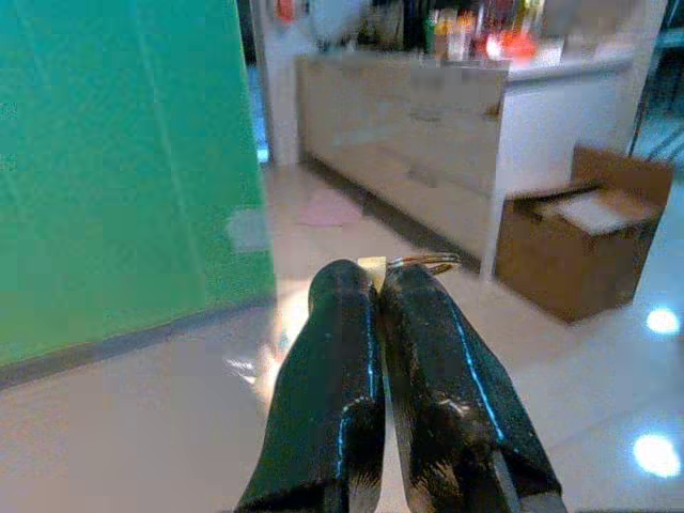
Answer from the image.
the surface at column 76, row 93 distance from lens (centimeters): 32
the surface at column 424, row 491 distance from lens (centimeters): 6
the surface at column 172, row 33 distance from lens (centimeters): 33
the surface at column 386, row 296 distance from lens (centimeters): 9
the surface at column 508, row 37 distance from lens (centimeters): 126
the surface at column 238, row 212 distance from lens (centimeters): 41
